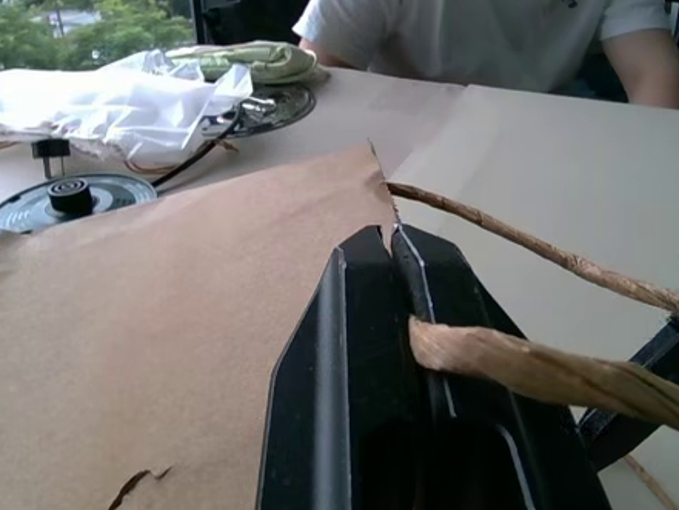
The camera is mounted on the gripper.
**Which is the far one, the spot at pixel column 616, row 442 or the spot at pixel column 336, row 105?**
spot at pixel column 336, row 105

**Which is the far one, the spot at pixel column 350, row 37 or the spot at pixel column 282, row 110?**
spot at pixel column 350, row 37

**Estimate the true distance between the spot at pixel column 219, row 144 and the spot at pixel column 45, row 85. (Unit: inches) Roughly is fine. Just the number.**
7

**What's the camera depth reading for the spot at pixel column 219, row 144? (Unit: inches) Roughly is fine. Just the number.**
20

